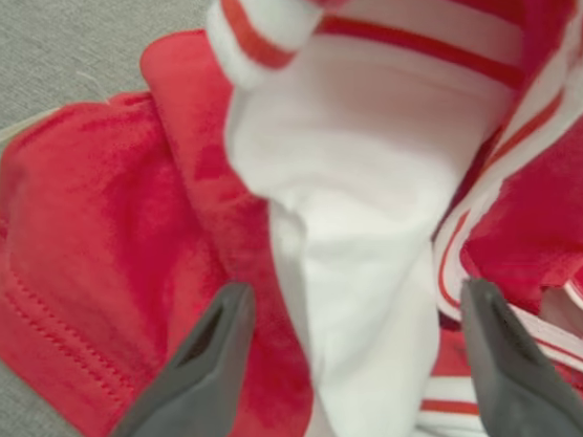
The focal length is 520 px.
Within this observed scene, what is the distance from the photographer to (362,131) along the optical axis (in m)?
0.095

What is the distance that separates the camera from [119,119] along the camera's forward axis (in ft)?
0.538

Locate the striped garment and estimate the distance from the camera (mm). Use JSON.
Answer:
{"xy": [106, 268], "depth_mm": 142}

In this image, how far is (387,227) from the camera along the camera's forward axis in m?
0.090

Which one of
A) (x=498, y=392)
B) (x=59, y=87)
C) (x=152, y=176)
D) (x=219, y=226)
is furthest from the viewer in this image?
(x=59, y=87)

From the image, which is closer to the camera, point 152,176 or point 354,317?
point 354,317

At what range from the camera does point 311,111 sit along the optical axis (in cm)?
9.5

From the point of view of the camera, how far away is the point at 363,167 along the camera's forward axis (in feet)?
0.308

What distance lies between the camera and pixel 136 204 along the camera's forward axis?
0.154 metres

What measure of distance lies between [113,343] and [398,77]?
0.100m

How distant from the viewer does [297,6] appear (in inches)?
2.81

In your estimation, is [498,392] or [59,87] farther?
[59,87]

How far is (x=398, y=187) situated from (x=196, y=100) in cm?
8.8

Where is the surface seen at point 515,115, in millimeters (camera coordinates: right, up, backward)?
(40, 18, -90)

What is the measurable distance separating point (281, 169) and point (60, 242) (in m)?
0.077

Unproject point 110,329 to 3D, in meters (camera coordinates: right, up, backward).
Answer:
(-0.048, -0.030, -0.139)

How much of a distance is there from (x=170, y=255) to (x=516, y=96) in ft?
0.330

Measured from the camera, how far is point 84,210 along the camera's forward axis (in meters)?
0.145
